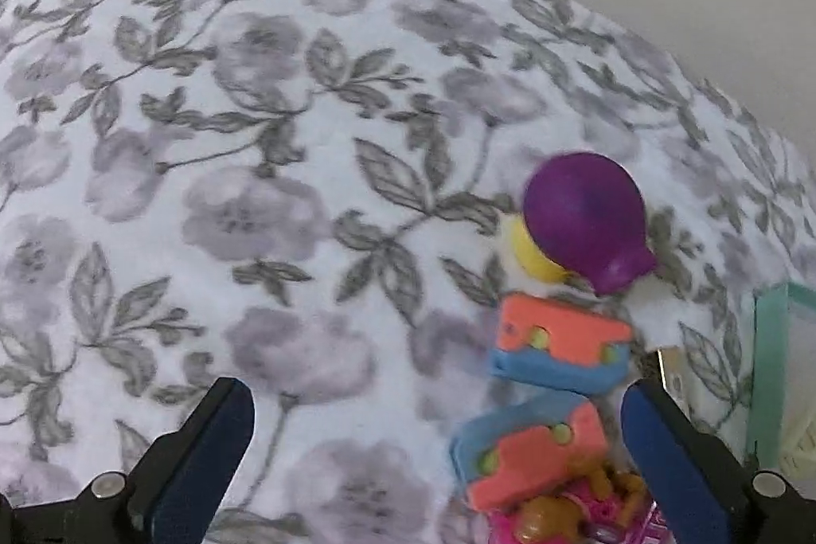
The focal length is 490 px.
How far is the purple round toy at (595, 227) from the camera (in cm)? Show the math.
Real size ~ 6.7 cm
Edge pixels: (546, 159), (633, 281)
Size in the image = sqrt((633 - 546)**2 + (281 - 159)**2) = 150 px
Distance from the camera = focal length * real size / size in the image = 490 * 6.7 / 150 = 21.9 cm
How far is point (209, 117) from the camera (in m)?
0.26
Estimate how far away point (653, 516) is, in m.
0.19
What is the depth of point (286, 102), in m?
0.27
